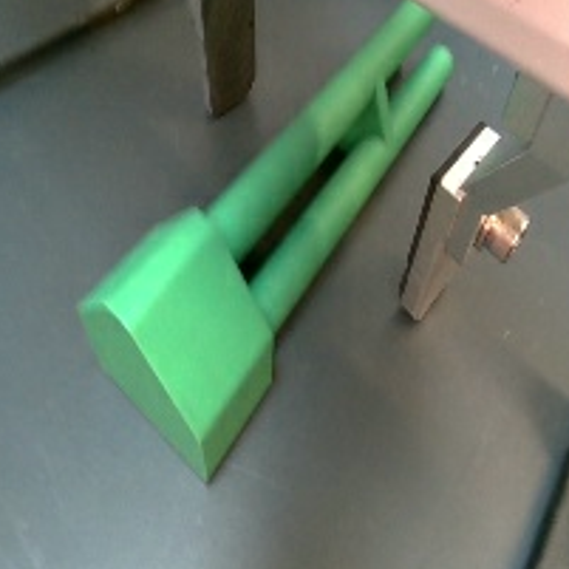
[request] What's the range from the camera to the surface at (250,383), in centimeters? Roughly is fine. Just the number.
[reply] 10
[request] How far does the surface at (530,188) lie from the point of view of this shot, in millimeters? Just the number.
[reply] 93
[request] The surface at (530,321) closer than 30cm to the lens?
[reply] yes
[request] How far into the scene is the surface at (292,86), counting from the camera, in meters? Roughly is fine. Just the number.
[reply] 0.18
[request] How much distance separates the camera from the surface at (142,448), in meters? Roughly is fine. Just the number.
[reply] 0.11
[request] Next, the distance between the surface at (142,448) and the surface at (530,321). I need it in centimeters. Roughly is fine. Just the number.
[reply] 11
